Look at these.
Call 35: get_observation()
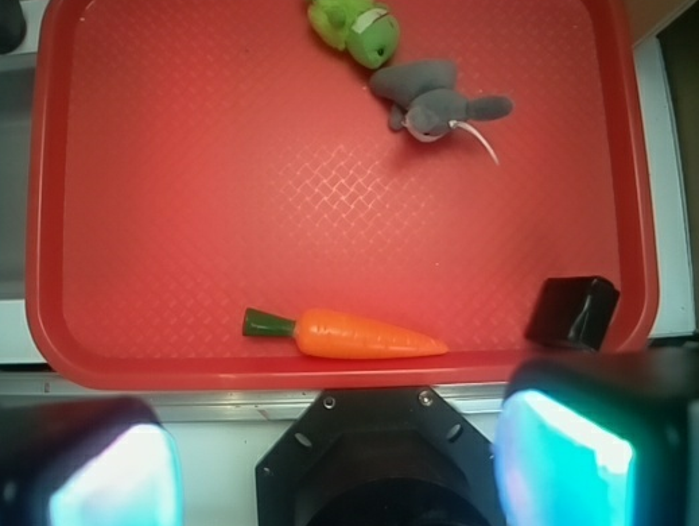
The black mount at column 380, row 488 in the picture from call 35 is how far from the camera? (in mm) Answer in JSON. {"result_mm": 196}
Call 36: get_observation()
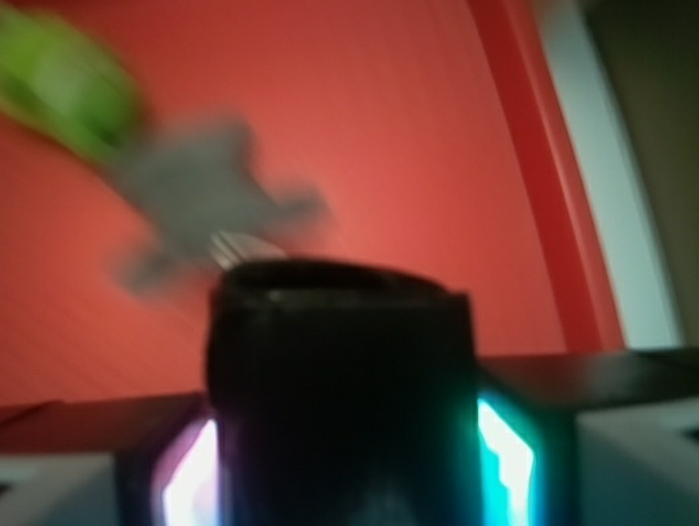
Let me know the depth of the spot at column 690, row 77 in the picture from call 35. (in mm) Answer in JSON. {"result_mm": 296}
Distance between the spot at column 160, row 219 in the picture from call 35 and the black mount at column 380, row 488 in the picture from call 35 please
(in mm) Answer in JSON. {"result_mm": 213}
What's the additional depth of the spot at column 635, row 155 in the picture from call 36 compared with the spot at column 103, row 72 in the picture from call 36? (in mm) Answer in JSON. {"result_mm": 45}
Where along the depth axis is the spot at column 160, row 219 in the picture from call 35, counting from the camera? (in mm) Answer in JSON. {"result_mm": 291}
